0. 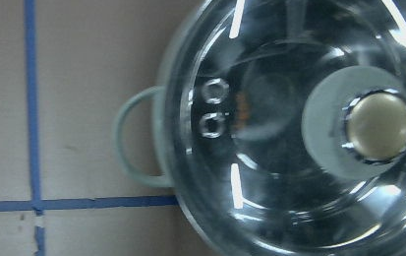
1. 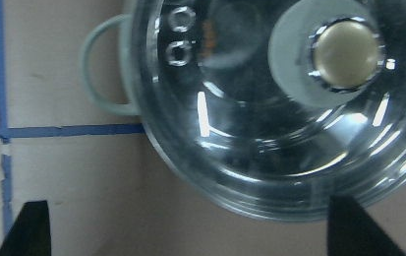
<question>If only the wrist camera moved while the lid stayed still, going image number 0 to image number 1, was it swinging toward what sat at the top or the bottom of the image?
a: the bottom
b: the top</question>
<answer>a: the bottom</answer>
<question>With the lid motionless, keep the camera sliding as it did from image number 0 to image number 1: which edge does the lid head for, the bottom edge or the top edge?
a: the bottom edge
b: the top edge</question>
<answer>b: the top edge</answer>
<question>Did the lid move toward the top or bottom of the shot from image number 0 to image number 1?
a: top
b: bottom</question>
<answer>a: top</answer>
